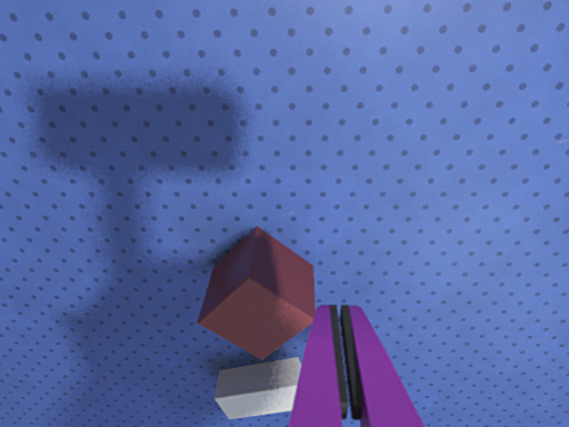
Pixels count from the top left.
What's the sideways correction so the jaws line up with the block at (x=258, y=388)? [metres] Tell me briefly.
Approximately 0.032 metres to the left.
What is the forward (approach-axis) distance from the jaw tips to the block at (x=258, y=388)? [metres] Tell me briefly.
Approximately 0.084 metres.
How far are you from the cube at (x=259, y=295)? Measure from the fingertips. [metres] Tell me briefly.
It's 0.087 metres.
